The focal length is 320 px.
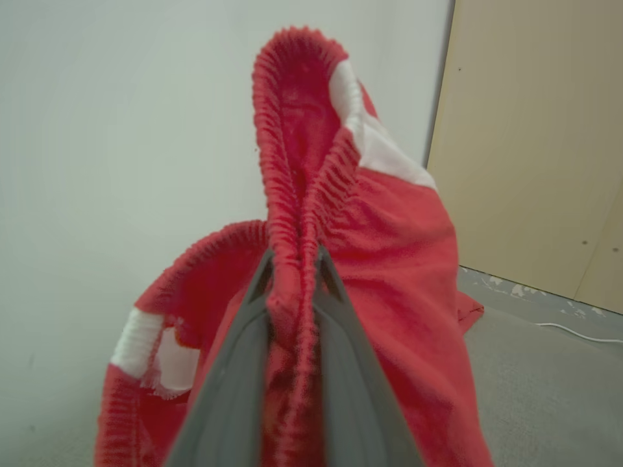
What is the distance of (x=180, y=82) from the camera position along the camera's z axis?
0.428 meters

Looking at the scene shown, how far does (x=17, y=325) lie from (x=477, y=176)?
46.57 inches

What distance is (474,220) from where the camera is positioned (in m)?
1.102

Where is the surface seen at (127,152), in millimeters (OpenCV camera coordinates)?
(-232, -103, 383)

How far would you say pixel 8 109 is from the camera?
282 mm

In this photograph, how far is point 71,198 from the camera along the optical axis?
340 mm

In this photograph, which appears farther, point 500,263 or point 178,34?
point 500,263

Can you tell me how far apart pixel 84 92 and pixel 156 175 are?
0.406 feet

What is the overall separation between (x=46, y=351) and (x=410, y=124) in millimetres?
1053

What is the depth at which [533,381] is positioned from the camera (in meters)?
0.389

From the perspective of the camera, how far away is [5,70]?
27.5cm

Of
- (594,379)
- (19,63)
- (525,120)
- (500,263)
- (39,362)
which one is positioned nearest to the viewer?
(19,63)

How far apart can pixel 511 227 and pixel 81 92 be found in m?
1.155

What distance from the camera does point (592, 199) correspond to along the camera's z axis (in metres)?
0.902

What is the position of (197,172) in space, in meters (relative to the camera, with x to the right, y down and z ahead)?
(-0.174, -0.094, 0.472)

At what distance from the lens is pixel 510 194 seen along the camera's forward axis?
102.4 cm

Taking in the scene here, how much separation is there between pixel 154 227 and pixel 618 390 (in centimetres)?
63.7

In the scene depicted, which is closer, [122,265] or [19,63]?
[19,63]

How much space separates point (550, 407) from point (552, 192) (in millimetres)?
808

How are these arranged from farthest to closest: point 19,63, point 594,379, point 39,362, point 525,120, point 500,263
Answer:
1. point 500,263
2. point 525,120
3. point 594,379
4. point 39,362
5. point 19,63

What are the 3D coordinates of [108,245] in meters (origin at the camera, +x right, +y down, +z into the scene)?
(-0.260, 0.015, 0.382)

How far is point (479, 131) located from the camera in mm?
1024

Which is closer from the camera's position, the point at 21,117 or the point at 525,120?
the point at 21,117
